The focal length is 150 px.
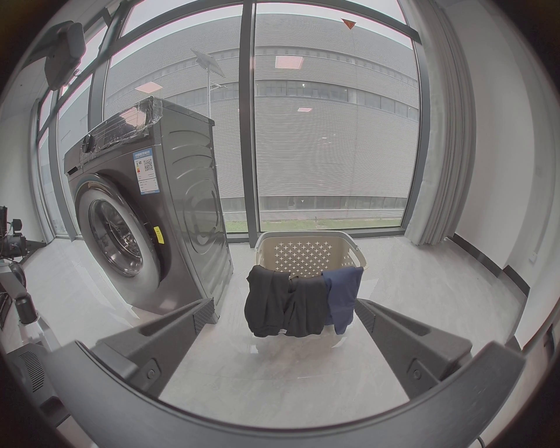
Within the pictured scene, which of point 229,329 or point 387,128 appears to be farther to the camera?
point 387,128

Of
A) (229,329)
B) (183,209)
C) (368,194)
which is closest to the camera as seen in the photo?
(183,209)

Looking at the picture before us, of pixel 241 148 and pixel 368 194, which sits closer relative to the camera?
pixel 241 148

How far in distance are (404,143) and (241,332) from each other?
1.76 meters

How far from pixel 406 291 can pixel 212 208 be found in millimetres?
1136

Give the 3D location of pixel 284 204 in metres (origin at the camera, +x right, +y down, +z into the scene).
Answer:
(0.029, -0.151, 1.183)

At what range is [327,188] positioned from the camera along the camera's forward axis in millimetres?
1147

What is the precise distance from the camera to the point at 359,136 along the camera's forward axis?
0.97 m

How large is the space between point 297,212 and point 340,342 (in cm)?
92.9

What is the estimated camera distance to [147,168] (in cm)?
28.0

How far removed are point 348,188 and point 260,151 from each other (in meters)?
0.75

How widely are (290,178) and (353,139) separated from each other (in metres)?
0.57

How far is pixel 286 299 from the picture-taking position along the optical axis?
0.43m

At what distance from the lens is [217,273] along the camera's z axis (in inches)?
25.15

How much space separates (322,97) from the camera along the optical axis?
33.47 inches

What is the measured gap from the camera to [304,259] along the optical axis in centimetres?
69.8

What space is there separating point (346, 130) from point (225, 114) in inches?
33.59

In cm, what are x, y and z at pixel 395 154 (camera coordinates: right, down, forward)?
(98.6, -59.5, 103.7)

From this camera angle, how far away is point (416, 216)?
3.433 ft

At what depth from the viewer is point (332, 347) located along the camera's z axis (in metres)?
0.49

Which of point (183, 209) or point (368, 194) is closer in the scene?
point (183, 209)

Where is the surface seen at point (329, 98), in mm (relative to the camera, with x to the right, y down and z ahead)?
(341, -881, 853)

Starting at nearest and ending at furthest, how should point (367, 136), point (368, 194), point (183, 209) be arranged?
point (183, 209) < point (367, 136) < point (368, 194)
